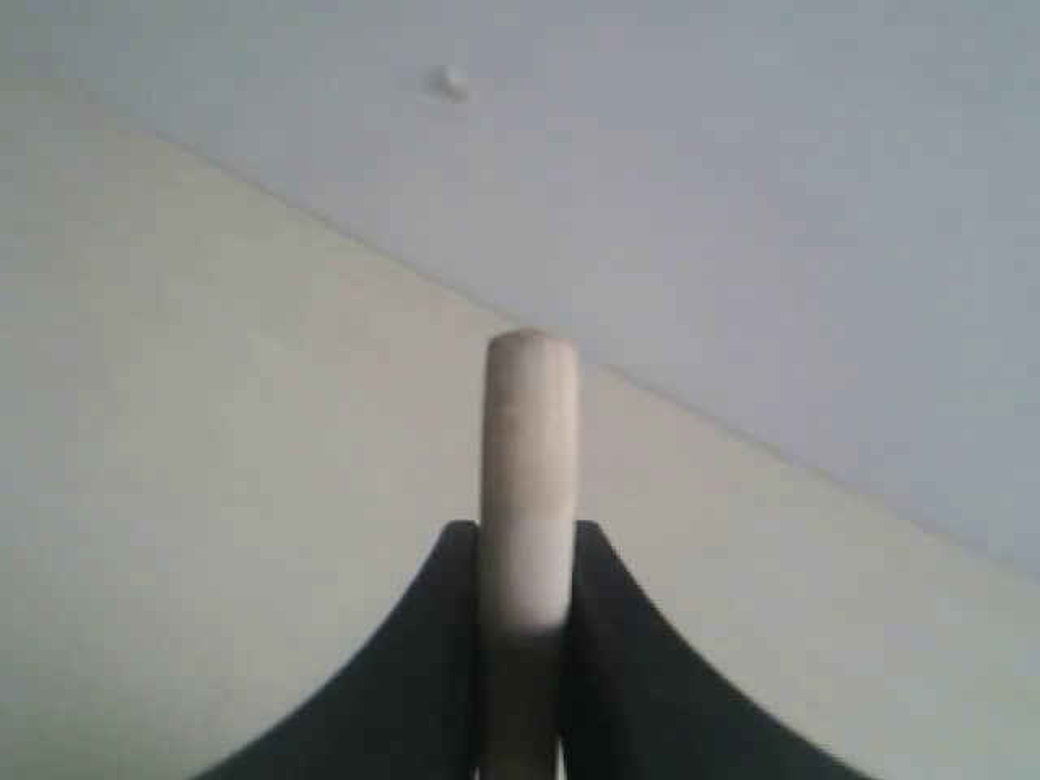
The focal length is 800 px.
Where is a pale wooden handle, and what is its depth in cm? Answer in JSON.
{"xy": [528, 470], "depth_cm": 8.8}
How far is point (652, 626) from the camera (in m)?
0.09
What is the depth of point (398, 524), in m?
0.36
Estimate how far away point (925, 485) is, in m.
0.45
